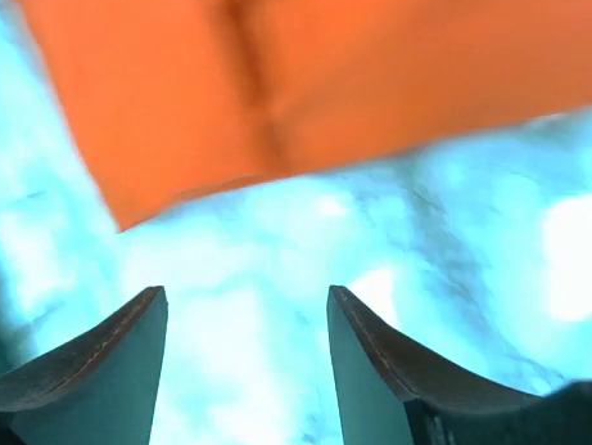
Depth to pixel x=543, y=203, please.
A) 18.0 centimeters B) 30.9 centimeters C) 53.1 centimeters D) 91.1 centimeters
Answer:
A
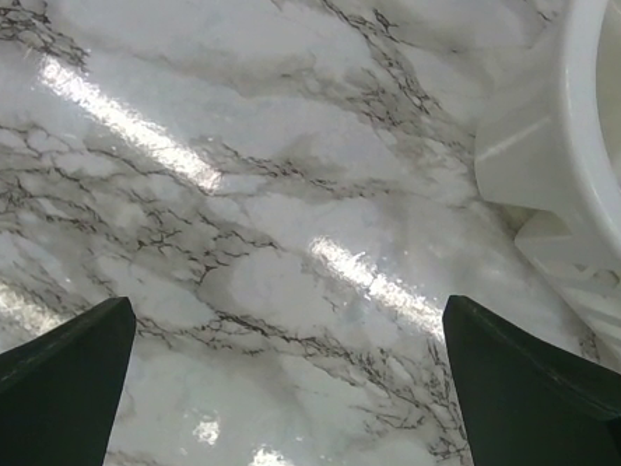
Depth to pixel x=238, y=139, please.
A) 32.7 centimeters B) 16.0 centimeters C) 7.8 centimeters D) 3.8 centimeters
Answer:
A
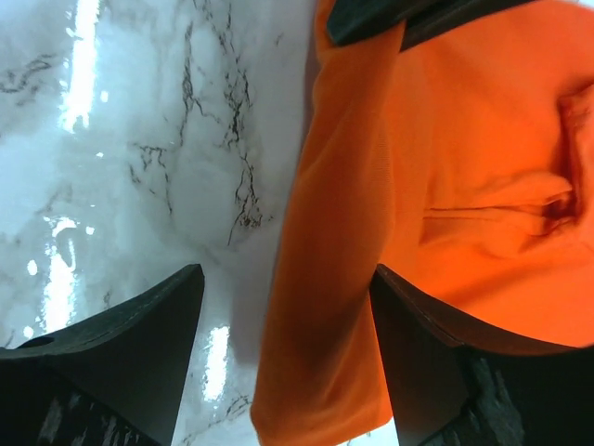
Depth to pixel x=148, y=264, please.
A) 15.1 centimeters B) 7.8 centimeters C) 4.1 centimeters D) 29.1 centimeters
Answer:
A
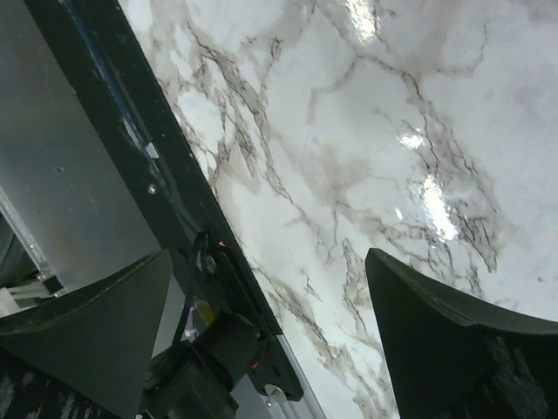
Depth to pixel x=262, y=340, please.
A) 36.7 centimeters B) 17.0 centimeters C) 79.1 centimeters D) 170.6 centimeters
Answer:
A
